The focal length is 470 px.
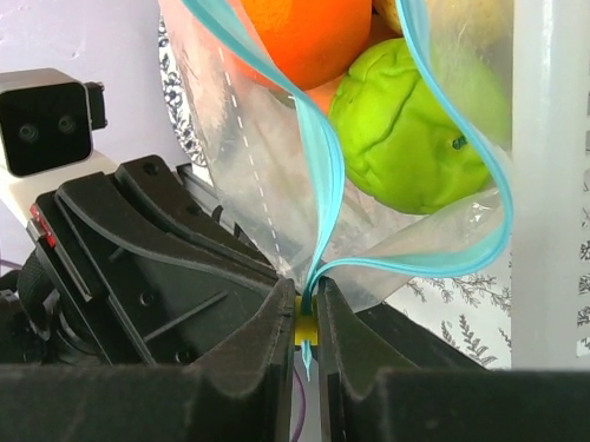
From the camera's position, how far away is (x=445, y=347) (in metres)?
0.32

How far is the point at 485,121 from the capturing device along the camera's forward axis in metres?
0.14

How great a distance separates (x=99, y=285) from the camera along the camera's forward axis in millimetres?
202

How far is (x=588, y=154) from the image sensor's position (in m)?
0.12

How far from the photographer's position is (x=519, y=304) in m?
0.14

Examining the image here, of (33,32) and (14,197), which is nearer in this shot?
(14,197)

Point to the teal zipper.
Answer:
(323, 196)

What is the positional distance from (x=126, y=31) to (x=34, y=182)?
0.48 metres

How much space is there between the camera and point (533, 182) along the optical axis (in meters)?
0.13

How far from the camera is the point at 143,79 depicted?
0.66 m

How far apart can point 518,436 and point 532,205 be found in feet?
0.37

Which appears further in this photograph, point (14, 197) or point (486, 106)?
point (14, 197)

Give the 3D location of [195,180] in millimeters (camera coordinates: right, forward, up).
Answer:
(-148, 701, 60)

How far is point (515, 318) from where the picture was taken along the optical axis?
13.9 cm

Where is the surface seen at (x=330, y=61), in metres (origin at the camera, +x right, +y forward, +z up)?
(0.013, 0.168, 0.058)

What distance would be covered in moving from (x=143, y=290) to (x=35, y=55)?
51.2 centimetres

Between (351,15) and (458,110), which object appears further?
(351,15)

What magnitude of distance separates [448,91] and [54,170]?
0.19 m
